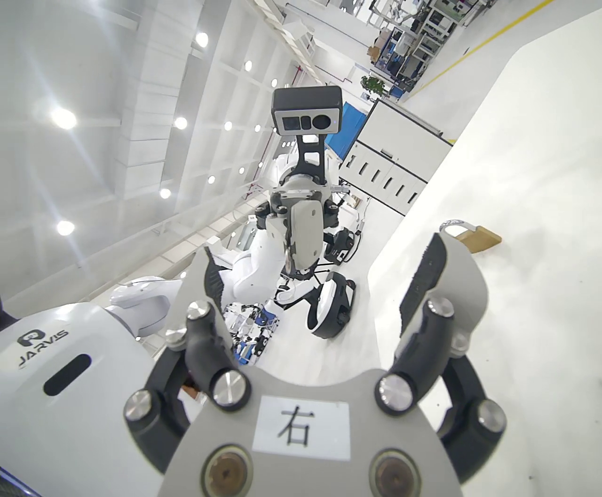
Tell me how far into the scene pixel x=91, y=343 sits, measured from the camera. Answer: approximately 0.3 m
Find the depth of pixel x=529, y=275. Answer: approximately 0.2 m
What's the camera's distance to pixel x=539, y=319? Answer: approximately 0.2 m
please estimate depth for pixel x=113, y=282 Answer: approximately 4.3 m
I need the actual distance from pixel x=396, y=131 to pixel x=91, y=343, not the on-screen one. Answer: approximately 2.4 m
